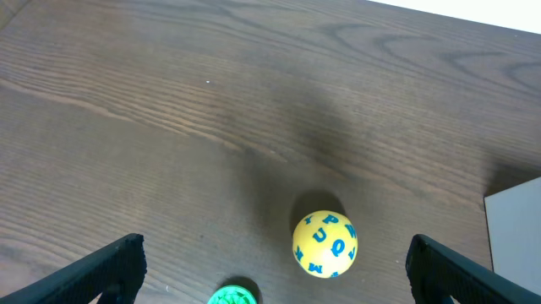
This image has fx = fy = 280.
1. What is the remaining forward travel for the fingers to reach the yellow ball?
0.124 meters
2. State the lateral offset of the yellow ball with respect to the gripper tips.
0.049 meters to the right
